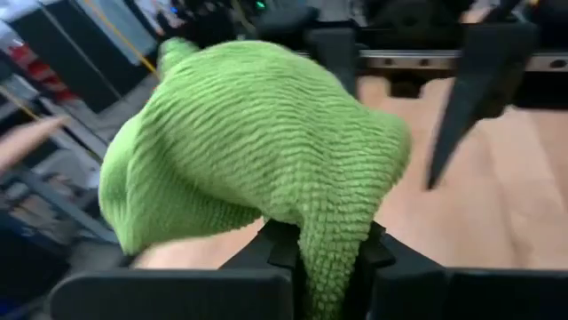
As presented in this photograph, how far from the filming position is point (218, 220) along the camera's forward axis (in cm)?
10.7

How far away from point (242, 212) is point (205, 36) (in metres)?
4.890

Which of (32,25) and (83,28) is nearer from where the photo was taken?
(32,25)

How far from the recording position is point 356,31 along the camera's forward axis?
0.176m

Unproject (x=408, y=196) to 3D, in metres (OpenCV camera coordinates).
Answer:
(0.146, 0.040, 0.343)

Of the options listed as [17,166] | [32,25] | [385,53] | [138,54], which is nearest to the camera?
[385,53]

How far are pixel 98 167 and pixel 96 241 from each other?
1201mm

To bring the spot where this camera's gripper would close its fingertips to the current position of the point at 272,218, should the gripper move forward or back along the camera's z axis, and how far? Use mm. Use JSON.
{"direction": "back", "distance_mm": 29}

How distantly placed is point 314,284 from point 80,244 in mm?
2804

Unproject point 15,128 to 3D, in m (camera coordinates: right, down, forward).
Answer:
(-1.977, -0.252, 2.078)

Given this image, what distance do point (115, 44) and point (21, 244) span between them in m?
4.230

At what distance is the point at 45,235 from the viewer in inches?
83.03

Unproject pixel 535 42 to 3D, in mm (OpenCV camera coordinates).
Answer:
(115, -56, 132)

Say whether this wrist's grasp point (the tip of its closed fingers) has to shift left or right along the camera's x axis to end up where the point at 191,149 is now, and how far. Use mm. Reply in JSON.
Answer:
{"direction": "left", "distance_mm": 39}

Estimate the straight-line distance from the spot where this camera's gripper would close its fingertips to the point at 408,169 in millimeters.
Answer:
302

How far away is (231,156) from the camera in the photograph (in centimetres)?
8.4

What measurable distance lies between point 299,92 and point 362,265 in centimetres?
5.1

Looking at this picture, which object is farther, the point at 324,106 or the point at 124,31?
the point at 124,31

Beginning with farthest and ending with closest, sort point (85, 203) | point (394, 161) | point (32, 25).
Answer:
point (32, 25) > point (85, 203) > point (394, 161)

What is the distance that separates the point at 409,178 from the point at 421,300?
0.348 meters

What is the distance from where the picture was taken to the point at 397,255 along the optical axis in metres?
0.063

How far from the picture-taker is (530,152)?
0.320m

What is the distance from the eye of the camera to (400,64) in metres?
0.174

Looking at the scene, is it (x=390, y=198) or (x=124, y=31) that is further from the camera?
(x=124, y=31)

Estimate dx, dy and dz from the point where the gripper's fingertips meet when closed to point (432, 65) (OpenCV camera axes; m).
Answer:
(0.076, -0.076, 0.058)

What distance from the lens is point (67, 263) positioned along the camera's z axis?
2045 mm

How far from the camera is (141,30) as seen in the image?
5.202 m
